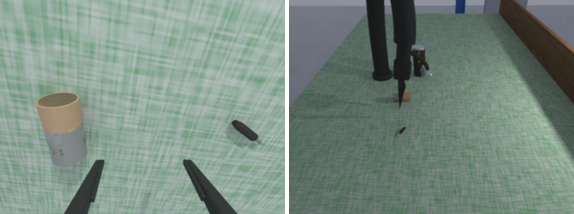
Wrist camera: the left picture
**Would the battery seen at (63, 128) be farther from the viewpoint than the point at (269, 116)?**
No.

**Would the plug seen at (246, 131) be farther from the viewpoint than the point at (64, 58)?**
Yes.

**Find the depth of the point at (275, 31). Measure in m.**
Around 0.127 meters.

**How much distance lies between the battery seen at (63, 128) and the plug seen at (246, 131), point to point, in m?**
Around 0.170 meters.

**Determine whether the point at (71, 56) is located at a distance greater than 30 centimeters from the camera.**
No.

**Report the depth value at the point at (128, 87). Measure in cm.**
Around 14.1 centimeters.

